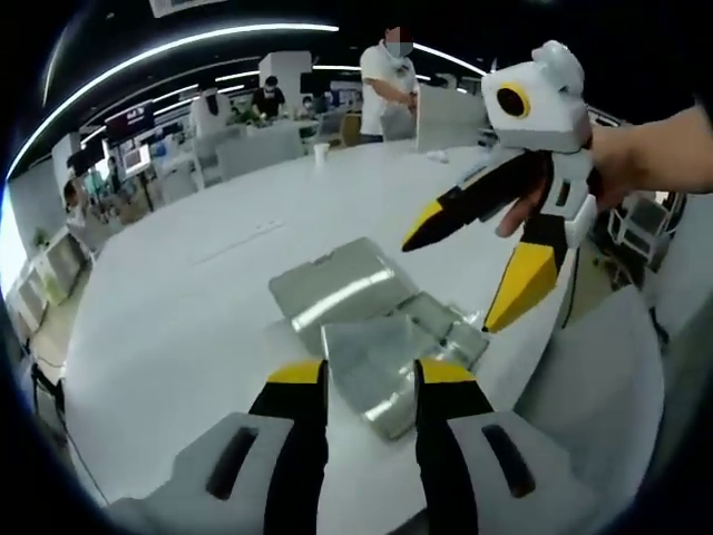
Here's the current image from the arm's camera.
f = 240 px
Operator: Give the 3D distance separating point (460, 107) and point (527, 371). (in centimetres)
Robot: 148.2 cm
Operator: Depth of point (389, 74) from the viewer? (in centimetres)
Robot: 117.4 cm
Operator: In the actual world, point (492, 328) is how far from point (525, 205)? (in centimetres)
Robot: 13.1 cm
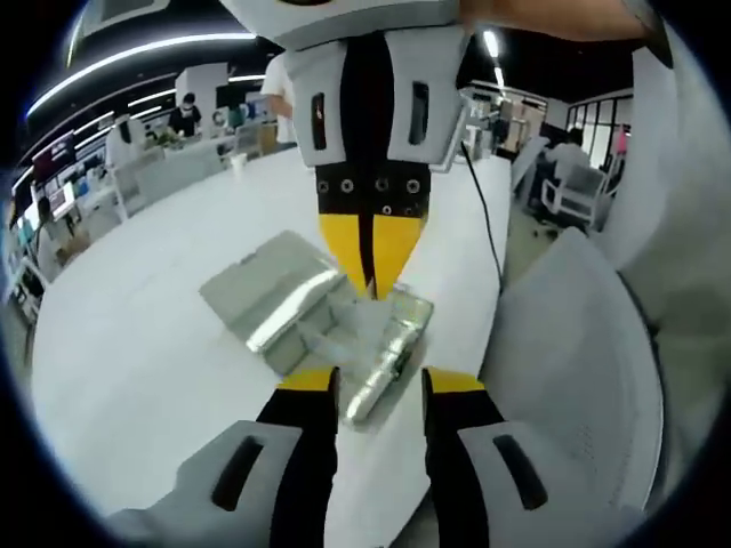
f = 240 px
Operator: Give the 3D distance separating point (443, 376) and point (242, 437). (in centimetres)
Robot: 8.2 cm
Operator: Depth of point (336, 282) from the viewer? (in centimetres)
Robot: 29.4 cm
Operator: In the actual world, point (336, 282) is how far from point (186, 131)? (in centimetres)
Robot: 390.5 cm
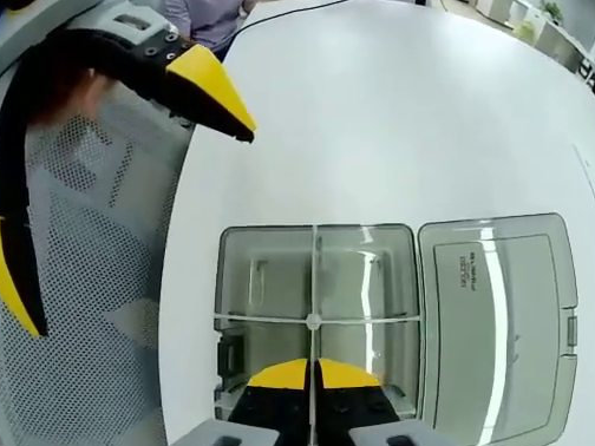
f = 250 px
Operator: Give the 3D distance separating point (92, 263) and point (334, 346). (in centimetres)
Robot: 21.5 cm
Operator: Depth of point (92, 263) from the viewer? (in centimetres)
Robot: 16.3 cm
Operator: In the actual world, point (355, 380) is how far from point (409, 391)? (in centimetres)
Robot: 6.7 cm
